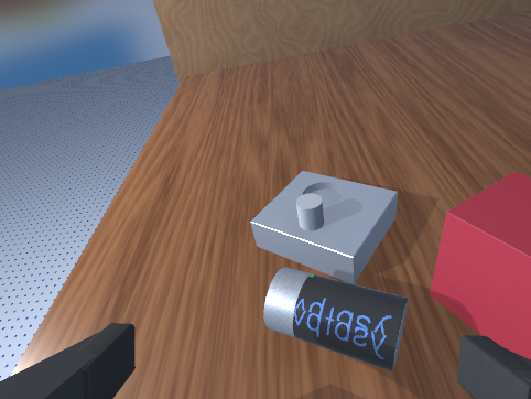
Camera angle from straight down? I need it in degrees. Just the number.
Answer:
54
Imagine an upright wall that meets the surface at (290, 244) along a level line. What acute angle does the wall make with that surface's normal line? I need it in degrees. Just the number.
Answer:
90
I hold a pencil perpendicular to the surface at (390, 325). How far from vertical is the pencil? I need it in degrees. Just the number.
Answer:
25
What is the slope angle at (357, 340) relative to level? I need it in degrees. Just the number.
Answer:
60
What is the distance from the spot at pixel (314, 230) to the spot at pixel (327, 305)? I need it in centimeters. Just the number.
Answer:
6
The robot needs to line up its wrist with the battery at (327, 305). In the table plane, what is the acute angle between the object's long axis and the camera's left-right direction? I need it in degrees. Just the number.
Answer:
26
